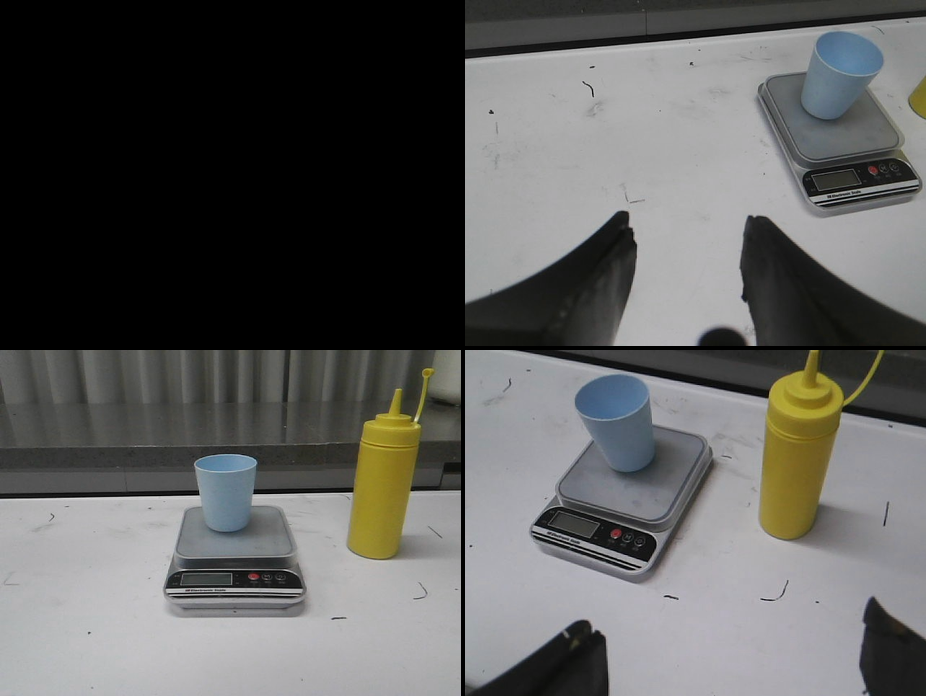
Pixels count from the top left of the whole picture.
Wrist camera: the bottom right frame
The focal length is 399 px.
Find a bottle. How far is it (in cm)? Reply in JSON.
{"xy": [793, 463], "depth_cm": 35.1}
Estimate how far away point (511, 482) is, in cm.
51.0
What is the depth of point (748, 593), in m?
0.41
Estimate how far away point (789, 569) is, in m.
0.43
